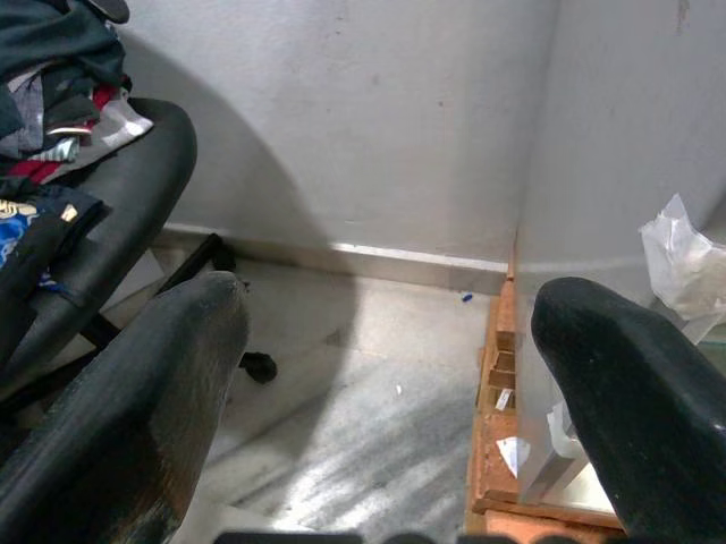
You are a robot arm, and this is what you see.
- lens-to-surface at (100, 98) distance (centimetres): 56.1
- the surface at (99, 115) depth (centimetres): 56.1
- nearer item, the surface at (266, 409) vs the surface at (670, 272): surface at (670, 272)
- the surface at (657, 253) depth value (centimetres): 17.9
- viewer distance to the surface at (386, 405) (centimetres): 83.3
- depth of the surface at (371, 320) (centimetres): 93.9
- real distance the surface at (266, 409) to the surface at (670, 272) (centimetres): 79.1
